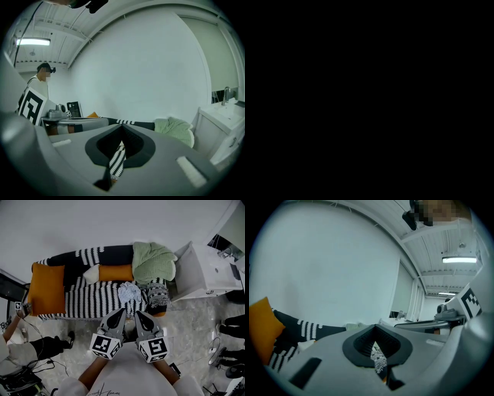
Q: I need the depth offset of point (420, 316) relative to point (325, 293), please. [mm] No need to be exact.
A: It's 2136 mm farther away.
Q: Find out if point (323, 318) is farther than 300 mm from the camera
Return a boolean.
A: true
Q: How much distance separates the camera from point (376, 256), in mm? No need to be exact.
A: It's about 882 mm away.
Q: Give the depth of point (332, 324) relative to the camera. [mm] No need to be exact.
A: Close to 594 mm.
